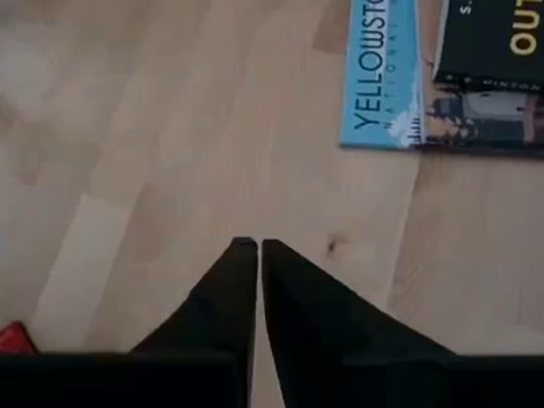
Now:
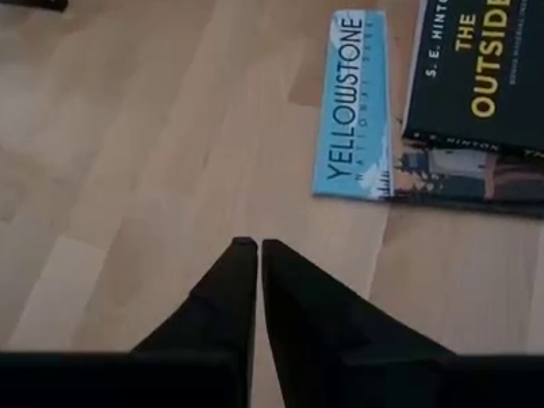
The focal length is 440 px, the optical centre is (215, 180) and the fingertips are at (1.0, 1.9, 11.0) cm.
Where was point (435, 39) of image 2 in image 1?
out of view
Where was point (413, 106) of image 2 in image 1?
[446, 47]
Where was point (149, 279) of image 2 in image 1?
[173, 239]
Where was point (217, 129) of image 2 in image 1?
[238, 83]
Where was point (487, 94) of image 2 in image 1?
[528, 29]
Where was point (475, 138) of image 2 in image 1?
[514, 79]
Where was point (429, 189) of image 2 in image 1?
[463, 135]
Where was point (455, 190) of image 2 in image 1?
[491, 135]
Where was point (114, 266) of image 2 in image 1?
[138, 227]
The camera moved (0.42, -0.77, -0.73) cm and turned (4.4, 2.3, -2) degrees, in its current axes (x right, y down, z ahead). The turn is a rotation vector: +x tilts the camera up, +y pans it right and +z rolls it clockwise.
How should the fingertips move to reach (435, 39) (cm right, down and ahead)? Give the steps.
Same point in image 1: out of view, so can't triangulate
Depth by eye: about 29.6 cm
Right of the camera: about 14.9 cm
Down from the camera: about -9.6 cm
From the fingertips = (right, down, depth) - fingertips = (14.9, -9.6, 29.6) - (1.0, 1.9, 11.0) = (13.9, -11.5, 18.6) cm
Would closing now pinch that exact spot? no
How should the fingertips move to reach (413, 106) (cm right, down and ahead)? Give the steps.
Same point in image 1: (446, 47)
Lens distortion: small, but there's too little parallax to triangulate reliably
Depth by eye: about 28.4 cm
Right of the camera = (x - centre x) * depth / focal length = (413 - 215) * 28.4 / 440 = 12.8 cm
Down from the camera = (y - centre y) * depth / focal length = (106 - 180) * 28.4 / 440 = -4.8 cm
From the fingertips = (right, down, depth) - fingertips = (12.8, -4.8, 28.4) - (1.0, 1.9, 11.0) = (11.8, -6.7, 17.4) cm
Would closing now pinch that exact spot? no
